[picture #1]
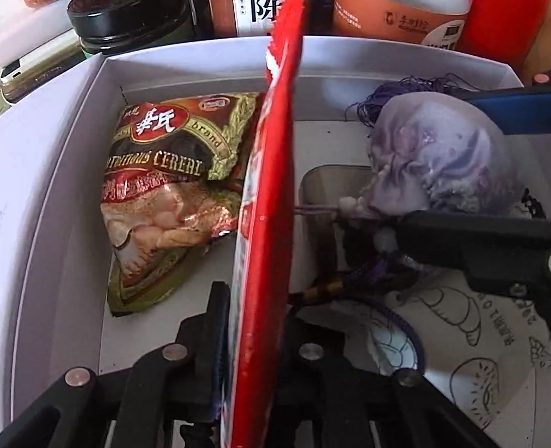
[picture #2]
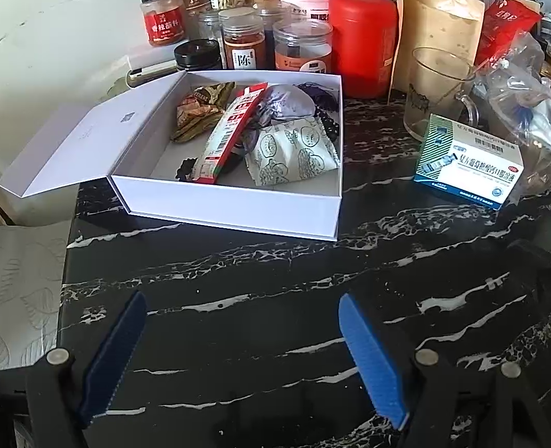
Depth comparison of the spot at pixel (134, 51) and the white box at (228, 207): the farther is the spot at pixel (134, 51).
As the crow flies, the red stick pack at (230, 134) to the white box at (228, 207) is 8 centimetres.
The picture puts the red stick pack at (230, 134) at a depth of 32 centimetres.
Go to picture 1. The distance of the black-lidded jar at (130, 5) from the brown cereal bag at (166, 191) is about 10 centimetres.
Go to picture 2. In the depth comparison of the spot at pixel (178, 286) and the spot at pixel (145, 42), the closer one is the spot at pixel (178, 286).
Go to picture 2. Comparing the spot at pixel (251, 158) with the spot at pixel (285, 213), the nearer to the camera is the spot at pixel (285, 213).
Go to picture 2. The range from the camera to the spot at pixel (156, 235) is 31 centimetres.
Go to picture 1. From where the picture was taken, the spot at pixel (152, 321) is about 13 centimetres away.
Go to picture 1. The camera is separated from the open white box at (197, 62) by 14 centimetres.
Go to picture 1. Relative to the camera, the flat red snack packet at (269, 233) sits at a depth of 6 centimetres.
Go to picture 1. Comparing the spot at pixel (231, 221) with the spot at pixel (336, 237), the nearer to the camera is the spot at pixel (231, 221).
